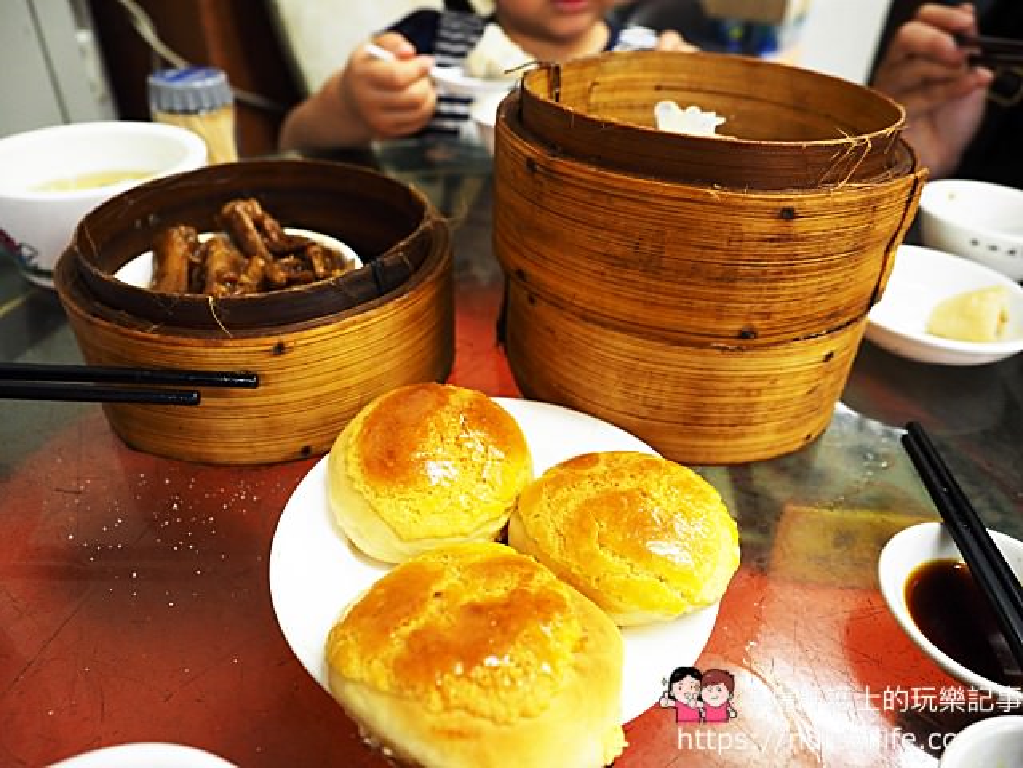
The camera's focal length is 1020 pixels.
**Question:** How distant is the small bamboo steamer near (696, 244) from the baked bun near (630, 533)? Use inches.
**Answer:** 4.9 in

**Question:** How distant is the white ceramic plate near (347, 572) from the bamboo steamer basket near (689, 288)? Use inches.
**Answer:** 7.3 in

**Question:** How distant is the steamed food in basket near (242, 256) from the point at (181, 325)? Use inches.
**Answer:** 3.7 in

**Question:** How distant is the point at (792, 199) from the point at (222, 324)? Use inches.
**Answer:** 9.9 in

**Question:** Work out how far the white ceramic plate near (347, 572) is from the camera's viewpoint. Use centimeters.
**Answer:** 40.6 cm

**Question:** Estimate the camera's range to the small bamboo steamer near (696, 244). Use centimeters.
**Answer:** 42.4 cm

